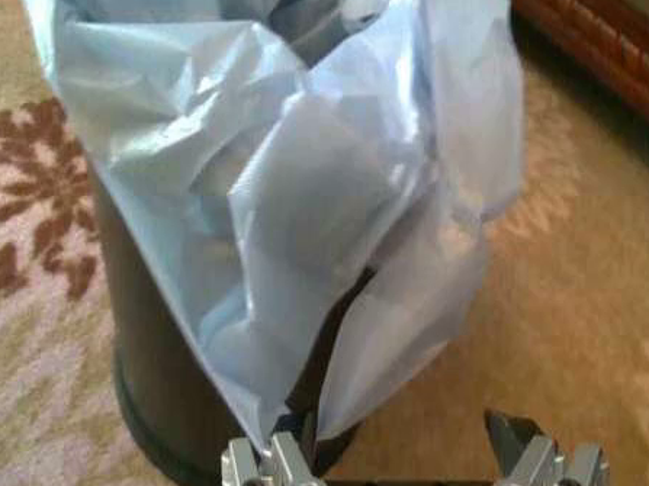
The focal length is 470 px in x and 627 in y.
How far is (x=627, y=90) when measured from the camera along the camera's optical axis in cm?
65.9

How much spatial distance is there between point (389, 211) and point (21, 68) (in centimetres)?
55.4

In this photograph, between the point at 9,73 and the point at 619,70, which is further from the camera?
the point at 619,70

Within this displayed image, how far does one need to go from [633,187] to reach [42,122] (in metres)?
0.791

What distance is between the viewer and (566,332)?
1.701ft

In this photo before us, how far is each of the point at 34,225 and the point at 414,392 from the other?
1.220ft

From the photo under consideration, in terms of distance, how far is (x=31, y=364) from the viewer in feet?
1.286

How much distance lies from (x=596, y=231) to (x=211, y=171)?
0.613m

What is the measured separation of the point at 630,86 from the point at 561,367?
1.215ft

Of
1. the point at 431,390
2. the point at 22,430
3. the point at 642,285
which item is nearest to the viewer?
the point at 22,430

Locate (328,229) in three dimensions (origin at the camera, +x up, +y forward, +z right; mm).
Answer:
(3, 172, 2)

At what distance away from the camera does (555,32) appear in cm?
71.5

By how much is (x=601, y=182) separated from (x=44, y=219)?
2.350 feet

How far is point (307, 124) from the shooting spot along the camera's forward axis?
16.0 cm

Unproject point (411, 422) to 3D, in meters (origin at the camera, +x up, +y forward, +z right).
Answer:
(-0.125, 0.428, 0.081)

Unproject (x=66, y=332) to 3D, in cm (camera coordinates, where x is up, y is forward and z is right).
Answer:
(-5.7, 41.2, -21.3)

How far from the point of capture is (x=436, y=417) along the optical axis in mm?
434

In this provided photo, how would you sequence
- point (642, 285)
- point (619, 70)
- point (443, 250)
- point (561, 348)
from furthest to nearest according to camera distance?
1. point (619, 70)
2. point (642, 285)
3. point (561, 348)
4. point (443, 250)

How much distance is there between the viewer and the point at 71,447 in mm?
364

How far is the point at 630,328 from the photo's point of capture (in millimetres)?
540

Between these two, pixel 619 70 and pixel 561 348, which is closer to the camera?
pixel 561 348

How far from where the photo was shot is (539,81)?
31.40 inches

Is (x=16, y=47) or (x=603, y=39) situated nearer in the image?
(x=16, y=47)
